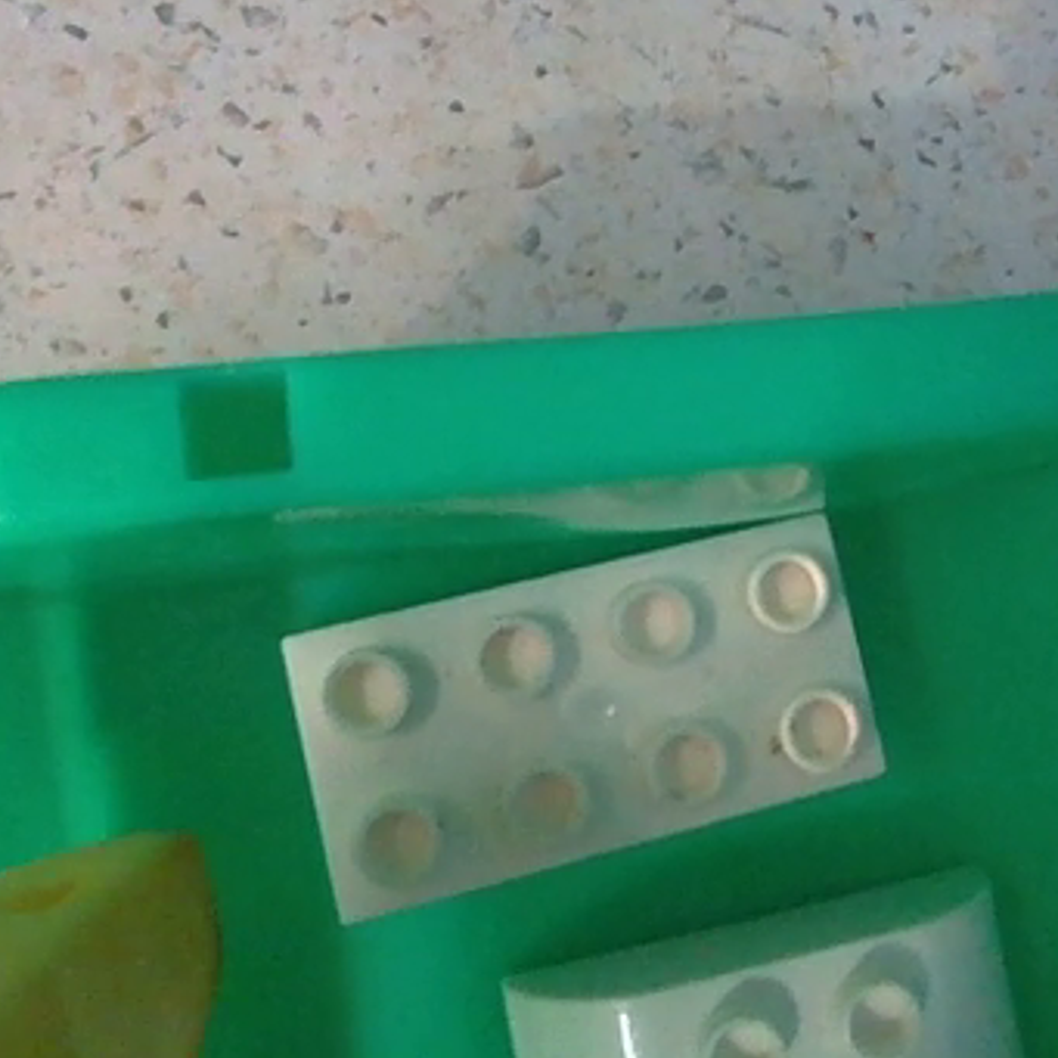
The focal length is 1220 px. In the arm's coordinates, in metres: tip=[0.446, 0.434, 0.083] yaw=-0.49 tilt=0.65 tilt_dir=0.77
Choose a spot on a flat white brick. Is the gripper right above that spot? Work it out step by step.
Flat white brick: at (575, 715)
Spot straight below the gripper: (585, 813)
Offset right in the image ≈ -0.001 m
Offset up in the image ≈ 0.011 m
Image right, in the arm's axes = (cos(yaw), sin(yaw)) = (cos(-0.49), sin(-0.49)) = (0.882, -0.471)
Image up, in the arm's axes = (-sin(yaw), cos(yaw)) = (0.471, 0.882)
Move = offset right × image right + offset up × image up = -0.001 × (0.882, -0.471) + 0.011 × (0.471, 0.882) = (0.004, 0.010) m
Goal = tip + move = (0.446, 0.434) + (0.004, 0.010) = (0.450, 0.444) m
Distance to move = √(0.004² + 0.010²) = 0.011 m
Lined up (within 0.02 m)? 0.011 < 0.02, so yes
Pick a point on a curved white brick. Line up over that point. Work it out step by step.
Curved white brick: at (777, 1053)
Spot straight below the gripper: (585, 813)
Offset right in the image ≈ 0.021 m
Offset up in the image ≈ -0.026 m
Image right, in the arm's axes = (cos(yaw), sin(yaw)) = (cos(-0.49), sin(-0.49)) = (0.882, -0.471)
Image up, in the arm's axes = (-sin(yaw), cos(yaw)) = (0.471, 0.882)
Move = offset right × image right + offset up × image up = 0.021 × (0.882, -0.471) + (-0.026) × (0.471, 0.882) = (0.006, -0.033) m
Goal = tip + move = (0.446, 0.434) + (0.006, -0.033) = (0.452, 0.401) m
Distance to move = √(0.006² + (-0.033)²) = 0.034 m
Lined up before the move (within 0.02 m)? 0.034 ≥ 0.02, so no
